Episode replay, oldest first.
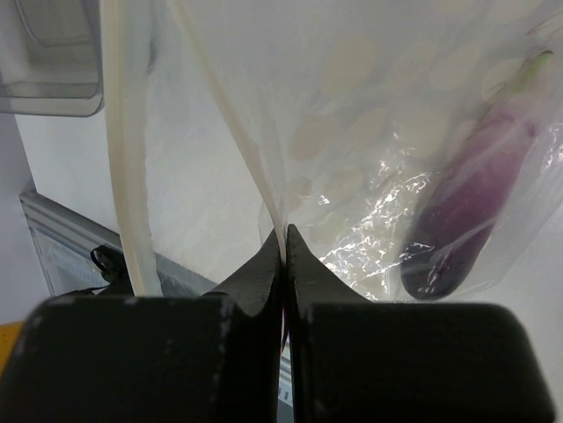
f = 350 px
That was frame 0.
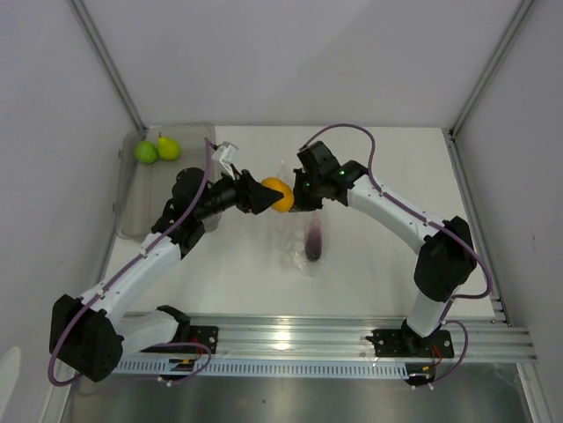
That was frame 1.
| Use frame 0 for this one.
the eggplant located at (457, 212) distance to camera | 10.7 in |
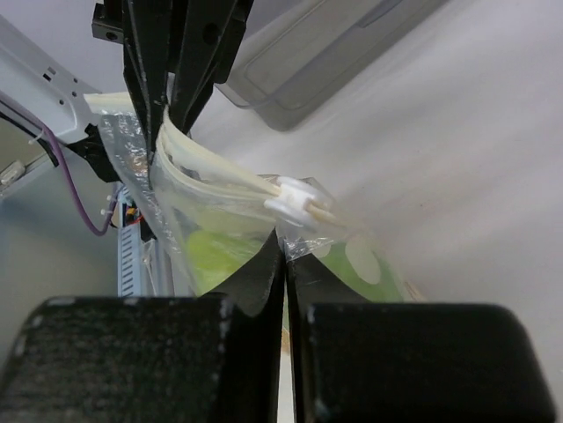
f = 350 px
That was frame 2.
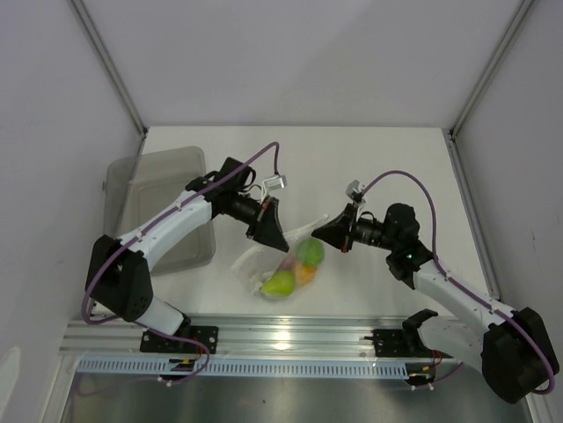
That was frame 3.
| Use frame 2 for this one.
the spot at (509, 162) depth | 13.1 in |
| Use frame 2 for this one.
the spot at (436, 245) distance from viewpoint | 12.8 in |
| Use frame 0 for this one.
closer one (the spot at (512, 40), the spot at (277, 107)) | The spot at (512, 40) |
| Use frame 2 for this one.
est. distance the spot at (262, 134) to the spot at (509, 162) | 12.4 in |
